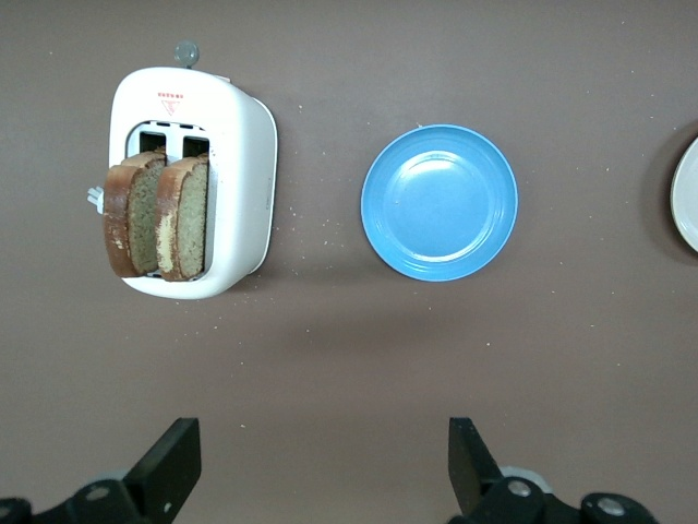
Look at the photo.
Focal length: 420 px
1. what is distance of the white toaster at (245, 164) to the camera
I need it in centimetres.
Maybe 41.1 cm.
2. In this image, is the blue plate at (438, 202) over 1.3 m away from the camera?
No.
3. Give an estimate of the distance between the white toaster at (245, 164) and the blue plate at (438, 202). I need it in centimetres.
It comes to 25.9 cm.
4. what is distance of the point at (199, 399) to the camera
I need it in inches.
Roughly 24.5 in from the viewpoint.
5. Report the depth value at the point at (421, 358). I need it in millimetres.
Roughly 604 mm from the viewpoint.
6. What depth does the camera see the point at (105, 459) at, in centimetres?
Roughly 64.3 cm from the viewpoint.
